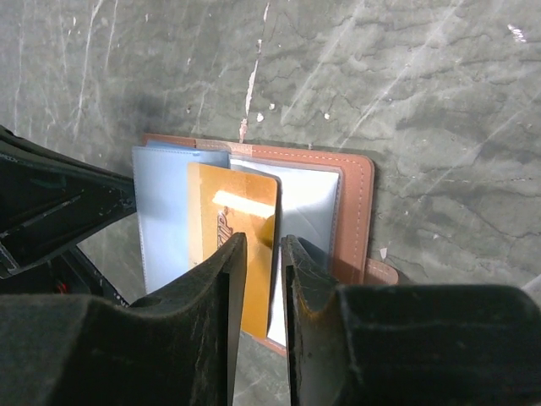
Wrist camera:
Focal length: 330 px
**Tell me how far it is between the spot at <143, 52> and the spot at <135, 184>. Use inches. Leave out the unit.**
3.2

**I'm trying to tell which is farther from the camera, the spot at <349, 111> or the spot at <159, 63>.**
spot at <159, 63>

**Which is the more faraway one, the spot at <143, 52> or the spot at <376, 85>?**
spot at <143, 52>

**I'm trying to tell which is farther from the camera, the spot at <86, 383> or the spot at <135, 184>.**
spot at <135, 184>

